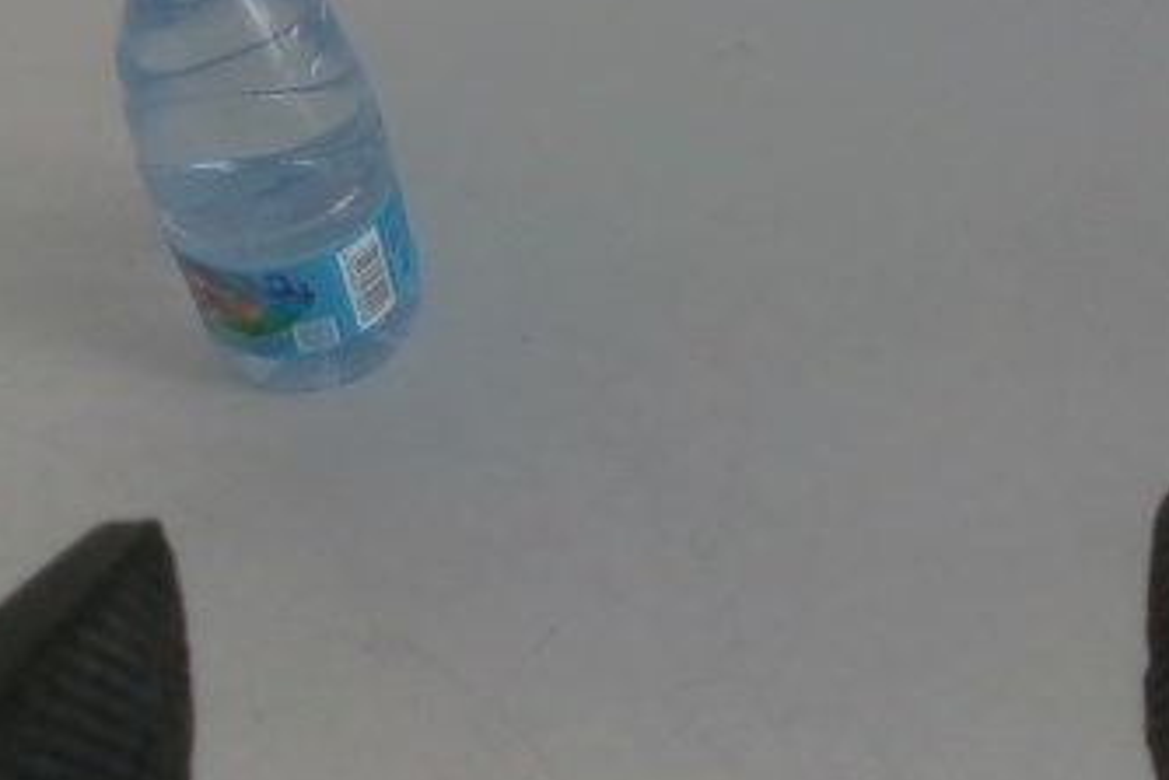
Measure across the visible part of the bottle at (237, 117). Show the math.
Physical size ≈ 6.0 cm
Edge pixels: (137, 151), (362, 76)
Apparent size = √((362 − 137)² + (151 − 76)²) = 237 px
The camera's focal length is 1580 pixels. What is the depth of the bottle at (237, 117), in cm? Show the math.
Depth = focal length × physical size ÷ apparent size = 1580 × 6.0 ÷ 237 = 40.0 cm
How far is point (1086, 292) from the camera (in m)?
0.47
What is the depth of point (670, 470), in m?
0.44
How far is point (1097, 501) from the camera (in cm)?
42.3
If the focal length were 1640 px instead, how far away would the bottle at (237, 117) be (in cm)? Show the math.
Depth = focal length × physical size ÷ apparent size = 1640 × 6.0 ÷ 237 = 41.5 cm
